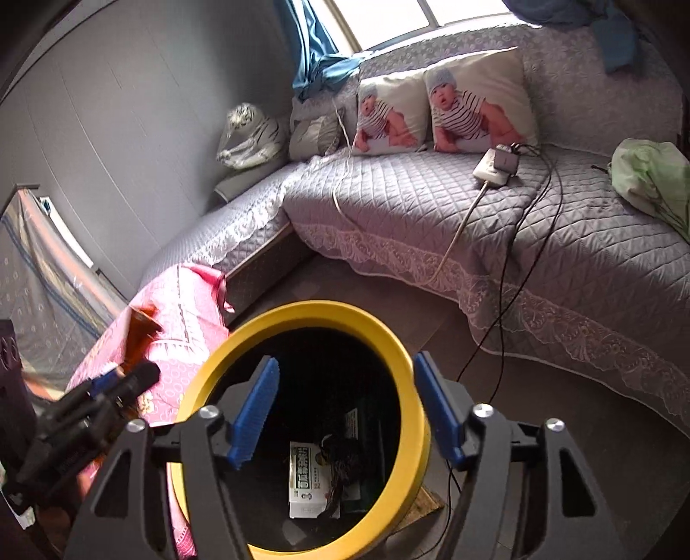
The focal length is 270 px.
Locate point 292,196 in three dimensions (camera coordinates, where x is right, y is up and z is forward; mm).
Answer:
(-215, 397, 1027)

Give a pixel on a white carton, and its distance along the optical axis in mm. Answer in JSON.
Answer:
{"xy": [308, 483], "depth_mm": 281}

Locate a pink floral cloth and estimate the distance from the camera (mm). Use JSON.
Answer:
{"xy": [181, 310], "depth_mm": 493}

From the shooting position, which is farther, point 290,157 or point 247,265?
point 290,157

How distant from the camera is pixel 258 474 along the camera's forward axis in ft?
0.919

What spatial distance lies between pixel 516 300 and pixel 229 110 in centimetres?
221.6

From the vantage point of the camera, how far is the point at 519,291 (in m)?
0.413

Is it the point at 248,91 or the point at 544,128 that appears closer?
the point at 544,128

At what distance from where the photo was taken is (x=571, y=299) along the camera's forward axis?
338 mm

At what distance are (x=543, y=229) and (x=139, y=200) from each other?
2236mm

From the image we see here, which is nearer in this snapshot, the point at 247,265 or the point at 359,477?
the point at 359,477

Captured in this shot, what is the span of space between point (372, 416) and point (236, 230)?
40.71 inches

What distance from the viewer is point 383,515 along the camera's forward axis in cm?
11.7

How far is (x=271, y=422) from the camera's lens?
332 mm

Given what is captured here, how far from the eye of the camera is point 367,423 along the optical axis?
305mm

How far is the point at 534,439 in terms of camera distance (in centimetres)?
6.2

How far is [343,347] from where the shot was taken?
272 millimetres

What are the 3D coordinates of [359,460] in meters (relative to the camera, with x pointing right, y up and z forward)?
(0.017, -0.201, 0.273)

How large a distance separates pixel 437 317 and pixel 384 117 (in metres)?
0.792
